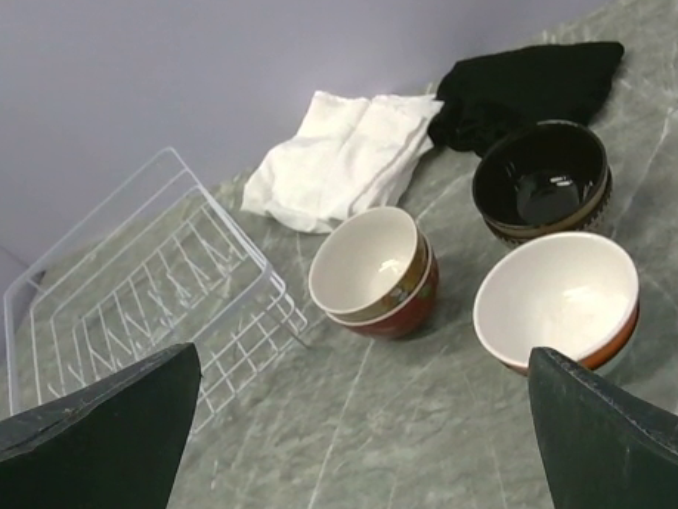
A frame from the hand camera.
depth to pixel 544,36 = 29 inches.
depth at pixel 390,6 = 29 inches.
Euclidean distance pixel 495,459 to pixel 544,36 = 22 inches.
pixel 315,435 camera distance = 21 inches.
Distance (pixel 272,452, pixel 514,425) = 9 inches.
